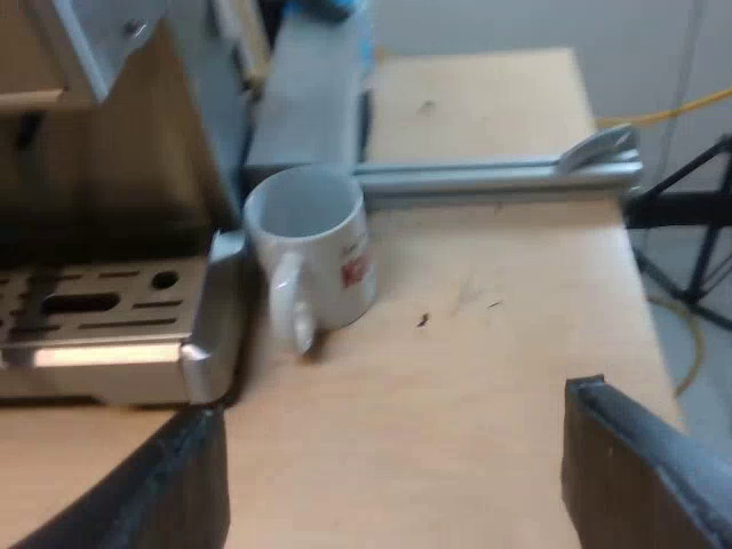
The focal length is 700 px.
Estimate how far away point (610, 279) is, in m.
0.532
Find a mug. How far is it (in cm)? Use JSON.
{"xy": [315, 257], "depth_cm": 46.4}
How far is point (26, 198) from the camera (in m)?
0.520
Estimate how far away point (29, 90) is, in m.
0.332
